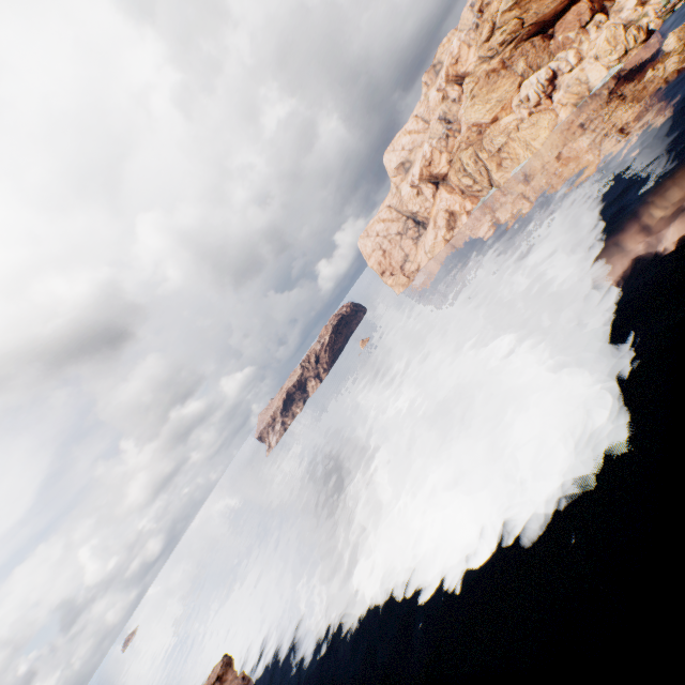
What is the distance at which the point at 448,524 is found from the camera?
1527 inches

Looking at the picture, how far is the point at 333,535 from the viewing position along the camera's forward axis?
204 feet

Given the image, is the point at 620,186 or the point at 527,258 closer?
the point at 620,186

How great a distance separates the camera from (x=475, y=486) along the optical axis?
38.8m

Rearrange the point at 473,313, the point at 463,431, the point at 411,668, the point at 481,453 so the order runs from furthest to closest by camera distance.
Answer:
the point at 473,313, the point at 463,431, the point at 481,453, the point at 411,668

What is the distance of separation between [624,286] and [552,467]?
21.9m

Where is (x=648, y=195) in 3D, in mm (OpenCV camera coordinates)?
(38810, -18691, 43500)

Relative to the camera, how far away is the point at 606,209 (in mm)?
49750

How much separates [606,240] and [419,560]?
47.0 metres

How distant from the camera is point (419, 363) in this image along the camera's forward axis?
77.1 m

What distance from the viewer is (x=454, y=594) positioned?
32.7m

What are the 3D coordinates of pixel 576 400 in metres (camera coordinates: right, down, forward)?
(23.22, 5.79, 34.00)

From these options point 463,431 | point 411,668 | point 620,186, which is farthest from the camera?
point 620,186

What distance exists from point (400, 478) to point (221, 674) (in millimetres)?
53028

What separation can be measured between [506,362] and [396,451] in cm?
2479

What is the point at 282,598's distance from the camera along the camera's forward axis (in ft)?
212

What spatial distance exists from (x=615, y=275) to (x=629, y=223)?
9.31 metres

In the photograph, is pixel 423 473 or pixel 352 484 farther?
pixel 352 484

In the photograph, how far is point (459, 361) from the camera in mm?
60594

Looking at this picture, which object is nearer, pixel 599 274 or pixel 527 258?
pixel 599 274

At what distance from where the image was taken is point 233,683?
58875 millimetres

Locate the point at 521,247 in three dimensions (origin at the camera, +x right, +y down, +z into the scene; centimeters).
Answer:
(3504, -1851, 6694)

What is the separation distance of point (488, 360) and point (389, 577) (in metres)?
32.8
